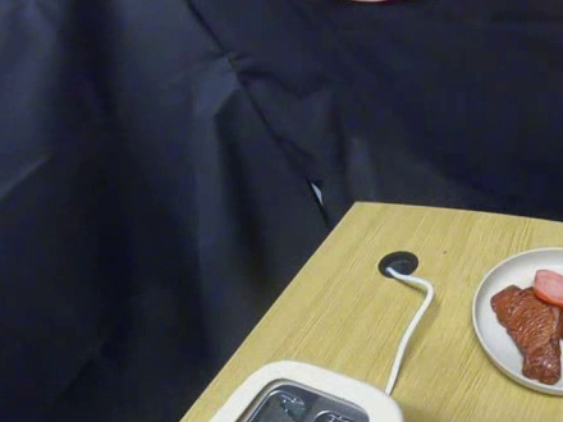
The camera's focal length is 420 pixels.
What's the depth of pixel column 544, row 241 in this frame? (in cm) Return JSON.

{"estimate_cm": 48.8}

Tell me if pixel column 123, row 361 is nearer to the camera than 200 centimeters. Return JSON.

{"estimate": true}

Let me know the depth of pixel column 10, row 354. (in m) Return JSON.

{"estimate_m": 0.592}

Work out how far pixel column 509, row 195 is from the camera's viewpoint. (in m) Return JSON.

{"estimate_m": 0.696}

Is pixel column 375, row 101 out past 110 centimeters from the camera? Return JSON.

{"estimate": false}

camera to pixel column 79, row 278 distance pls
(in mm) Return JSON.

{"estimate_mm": 711}

